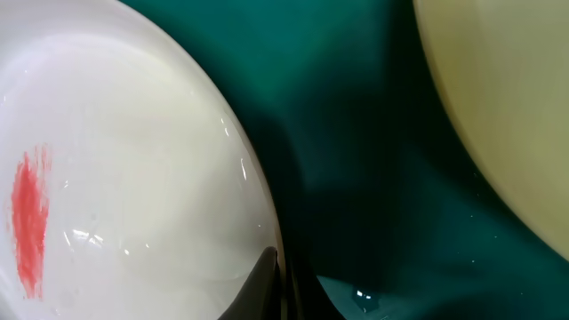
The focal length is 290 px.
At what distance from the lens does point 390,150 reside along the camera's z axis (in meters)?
0.088

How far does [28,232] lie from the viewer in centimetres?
13.5

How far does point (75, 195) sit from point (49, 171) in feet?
0.055

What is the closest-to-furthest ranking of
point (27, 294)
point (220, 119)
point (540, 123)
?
1. point (540, 123)
2. point (220, 119)
3. point (27, 294)

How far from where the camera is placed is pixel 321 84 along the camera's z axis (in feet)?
0.298

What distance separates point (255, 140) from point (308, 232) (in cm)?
3.7

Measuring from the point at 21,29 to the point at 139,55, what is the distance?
2.08 inches

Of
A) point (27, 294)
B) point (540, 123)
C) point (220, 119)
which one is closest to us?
point (540, 123)

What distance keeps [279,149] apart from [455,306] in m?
0.075

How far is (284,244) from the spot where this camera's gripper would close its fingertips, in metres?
0.008

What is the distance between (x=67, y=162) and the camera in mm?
121

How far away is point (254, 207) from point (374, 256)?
0.141 feet

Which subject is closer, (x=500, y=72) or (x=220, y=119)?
(x=500, y=72)

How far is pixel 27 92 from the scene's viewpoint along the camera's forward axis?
4.74 inches

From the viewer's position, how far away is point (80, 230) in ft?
0.409

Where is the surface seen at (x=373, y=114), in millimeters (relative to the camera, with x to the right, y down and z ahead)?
(28, -14, 88)

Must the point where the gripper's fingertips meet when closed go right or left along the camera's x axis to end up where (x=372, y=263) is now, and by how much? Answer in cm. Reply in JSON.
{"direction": "right", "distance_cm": 3.0}

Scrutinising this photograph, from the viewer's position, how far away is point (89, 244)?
12.4 centimetres

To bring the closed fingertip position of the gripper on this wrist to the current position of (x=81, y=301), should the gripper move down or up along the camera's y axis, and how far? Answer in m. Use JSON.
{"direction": "down", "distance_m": 0.031}

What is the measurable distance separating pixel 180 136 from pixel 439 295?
0.102 m

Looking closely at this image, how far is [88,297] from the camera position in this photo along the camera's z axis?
0.426 feet

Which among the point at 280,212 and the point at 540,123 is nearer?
the point at 540,123

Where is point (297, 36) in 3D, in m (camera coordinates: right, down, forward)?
(0.005, -0.039, 0.091)

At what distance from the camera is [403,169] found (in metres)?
0.088

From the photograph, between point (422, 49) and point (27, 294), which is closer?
point (422, 49)

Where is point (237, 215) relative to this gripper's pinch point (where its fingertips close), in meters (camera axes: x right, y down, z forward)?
(-0.015, -0.015, 0.007)

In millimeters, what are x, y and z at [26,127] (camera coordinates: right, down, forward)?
(-112, -14, 125)
